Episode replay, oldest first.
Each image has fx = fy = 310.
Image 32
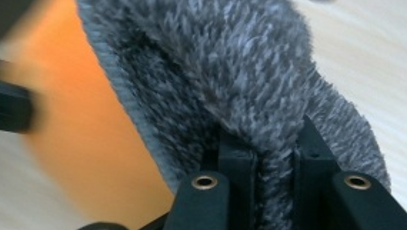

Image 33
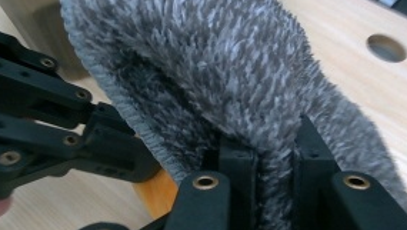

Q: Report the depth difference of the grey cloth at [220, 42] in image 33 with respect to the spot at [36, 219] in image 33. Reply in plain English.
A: Roughly -14.4 cm.
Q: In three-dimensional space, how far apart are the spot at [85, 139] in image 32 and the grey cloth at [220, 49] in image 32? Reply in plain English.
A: About 9.5 cm.
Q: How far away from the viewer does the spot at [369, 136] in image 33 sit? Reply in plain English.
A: 12.3 cm.
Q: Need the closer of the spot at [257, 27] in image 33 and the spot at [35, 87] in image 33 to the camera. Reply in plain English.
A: The nearer one is the spot at [257, 27] in image 33.
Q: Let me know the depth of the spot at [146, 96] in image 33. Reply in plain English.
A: Estimated at 9.4 cm.
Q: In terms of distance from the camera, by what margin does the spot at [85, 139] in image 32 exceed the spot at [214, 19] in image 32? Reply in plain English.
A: Estimated 7.1 cm.
